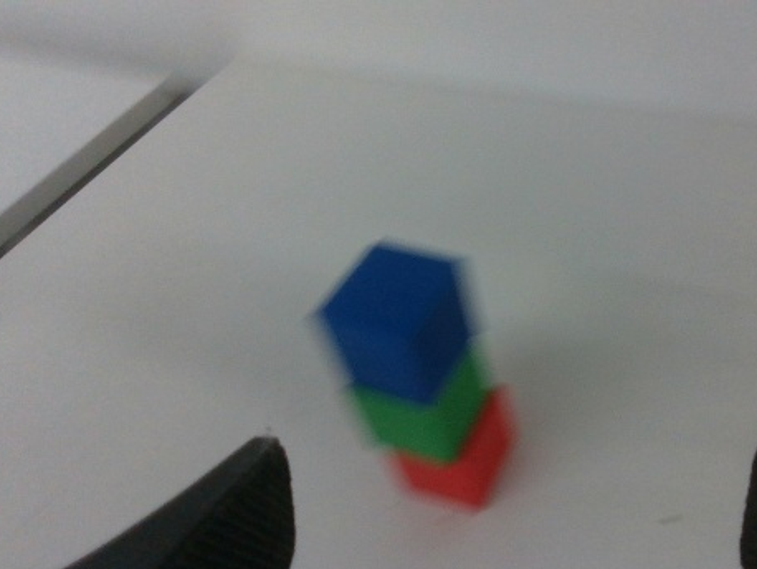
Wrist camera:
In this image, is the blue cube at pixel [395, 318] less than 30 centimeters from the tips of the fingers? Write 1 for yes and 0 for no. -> 1
